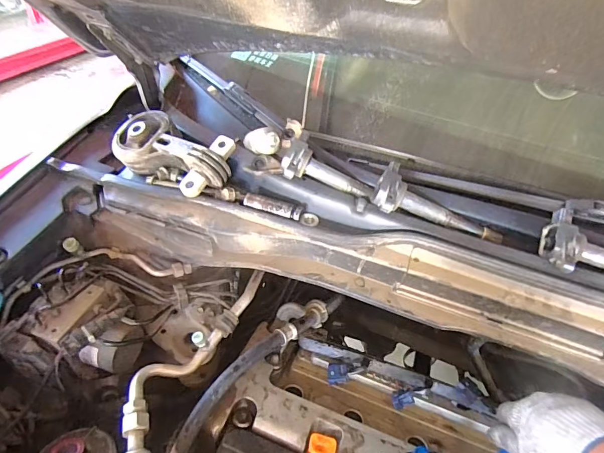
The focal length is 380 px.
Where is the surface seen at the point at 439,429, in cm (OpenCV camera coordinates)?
(20.0, 29.6, 56.0)

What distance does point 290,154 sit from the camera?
50.1cm

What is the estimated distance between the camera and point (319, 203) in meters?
0.515

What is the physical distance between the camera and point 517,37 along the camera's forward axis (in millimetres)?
303

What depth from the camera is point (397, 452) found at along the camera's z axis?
1.641 feet

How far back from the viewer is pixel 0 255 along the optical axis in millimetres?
507

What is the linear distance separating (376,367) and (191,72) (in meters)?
0.628

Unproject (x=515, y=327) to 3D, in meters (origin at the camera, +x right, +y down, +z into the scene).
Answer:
(0.272, 0.129, 0.490)

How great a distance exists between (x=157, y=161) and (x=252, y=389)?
35.7 cm

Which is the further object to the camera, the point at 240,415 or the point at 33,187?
the point at 33,187

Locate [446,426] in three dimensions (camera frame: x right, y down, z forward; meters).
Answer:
(0.210, 0.291, 0.558)

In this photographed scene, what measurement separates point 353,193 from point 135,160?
0.322 m

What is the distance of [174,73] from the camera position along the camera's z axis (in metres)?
0.714

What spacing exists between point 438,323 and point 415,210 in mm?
148

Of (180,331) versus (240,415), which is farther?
(180,331)

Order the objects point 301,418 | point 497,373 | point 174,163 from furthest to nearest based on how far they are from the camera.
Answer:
point 497,373
point 174,163
point 301,418

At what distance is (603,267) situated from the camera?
0.443 metres

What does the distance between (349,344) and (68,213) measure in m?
0.987

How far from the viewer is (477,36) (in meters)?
0.318

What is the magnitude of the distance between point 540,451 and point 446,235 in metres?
0.246

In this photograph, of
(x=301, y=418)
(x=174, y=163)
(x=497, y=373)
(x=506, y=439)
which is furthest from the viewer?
(x=497, y=373)

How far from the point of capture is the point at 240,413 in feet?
1.728

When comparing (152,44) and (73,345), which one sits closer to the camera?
(73,345)
